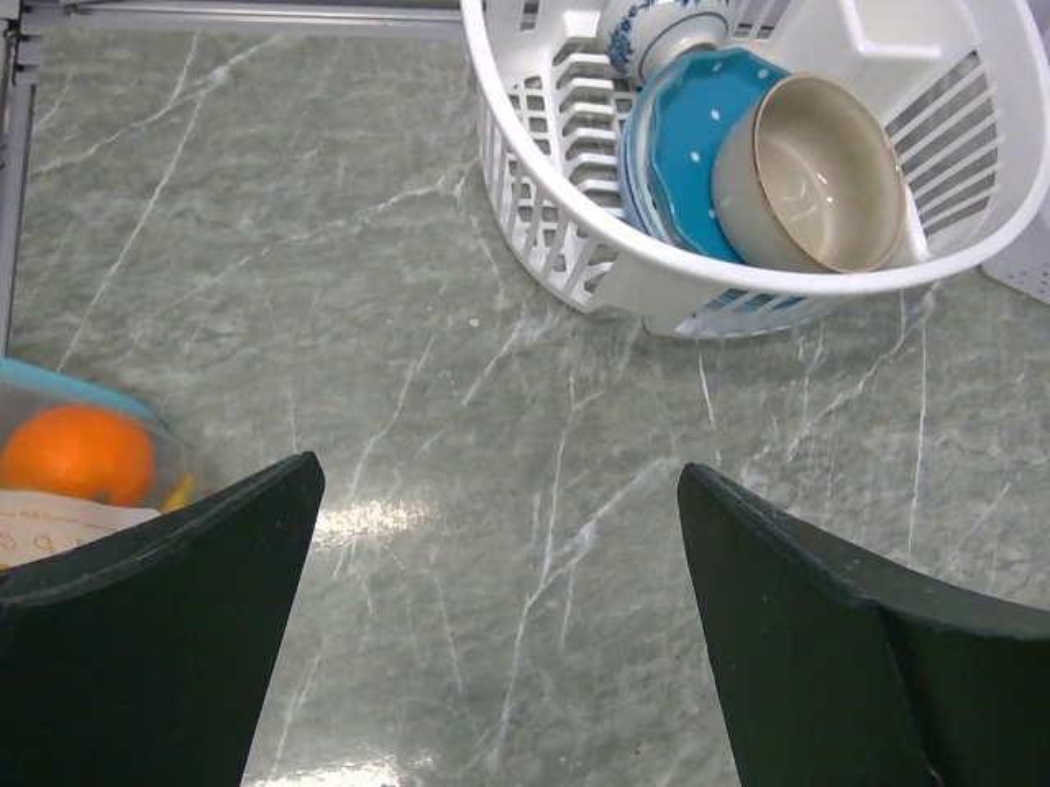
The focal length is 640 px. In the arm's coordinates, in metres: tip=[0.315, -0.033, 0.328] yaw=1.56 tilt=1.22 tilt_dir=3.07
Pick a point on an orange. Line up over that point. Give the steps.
Orange: pixel (77, 456)
Spot straight below the gripper: (441, 568)
Gap right in the image ≈ -0.207 m
Gap up in the image ≈ 0.050 m
Image right, in the arm's axes = (cos(yaw), sin(yaw)) = (cos(1.56), sin(1.56)) = (0.011, 1.000)
Image up, in the arm's axes = (-sin(yaw), cos(yaw)) = (-1.000, 0.011)
Move = gap right × image right + gap up × image up = -0.207 × (0.011, 1.000) + 0.050 × (-1.000, 0.011) = (-0.052, -0.206) m
New position = tip + move = (0.315, -0.033) + (-0.052, -0.206) = (0.263, -0.239) m
Distance to move = √((-0.052)² + (-0.206)²) = 0.212 m
Lined up already (within 0.02 m)? 0.212 ≥ 0.02, so no
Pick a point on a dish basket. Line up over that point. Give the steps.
Dish basket: pixel (558, 245)
Spot straight below the gripper: (441, 568)
Gap right in the image ≈ 0.064 m
Gap up in the image ≈ 0.207 m
Image right, in the arm's axes = (cos(yaw), sin(yaw)) = (cos(1.56), sin(1.56)) = (0.011, 1.000)
Image up, in the arm's axes = (-sin(yaw), cos(yaw)) = (-1.000, 0.011)
Move = gap right × image right + gap up × image up = 0.064 × (0.011, 1.000) + 0.207 × (-1.000, 0.011) = (-0.206, 0.066) m
New position = tip + move = (0.315, -0.033) + (-0.206, 0.066) = (0.109, 0.033) m
Distance to move = √((-0.206)² + 0.066²) = 0.216 m
Lined up already (within 0.02 m)? 0.216 ≥ 0.02, so no
